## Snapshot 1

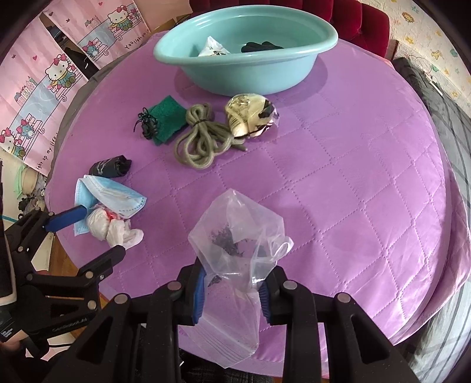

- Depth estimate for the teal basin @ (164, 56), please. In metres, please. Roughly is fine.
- Maybe 0.15 m.
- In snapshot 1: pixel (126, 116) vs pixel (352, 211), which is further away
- Farther: pixel (126, 116)
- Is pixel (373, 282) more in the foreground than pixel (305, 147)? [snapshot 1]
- Yes
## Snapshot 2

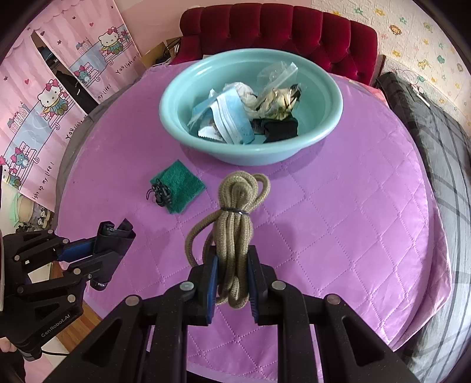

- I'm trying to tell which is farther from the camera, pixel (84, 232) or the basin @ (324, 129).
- Looks like pixel (84, 232).
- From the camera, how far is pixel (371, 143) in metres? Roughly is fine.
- Estimated at 0.25 m.
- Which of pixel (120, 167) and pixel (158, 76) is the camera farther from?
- Pixel (158, 76) is the farther one.
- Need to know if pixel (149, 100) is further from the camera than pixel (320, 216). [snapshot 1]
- Yes
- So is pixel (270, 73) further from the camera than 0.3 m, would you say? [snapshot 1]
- No
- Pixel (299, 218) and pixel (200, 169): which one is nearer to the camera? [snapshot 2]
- Pixel (299, 218) is in front.
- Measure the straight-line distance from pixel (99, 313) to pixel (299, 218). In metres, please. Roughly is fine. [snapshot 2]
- ~0.39 m
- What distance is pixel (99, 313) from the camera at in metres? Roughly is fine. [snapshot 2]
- About 0.22 m.
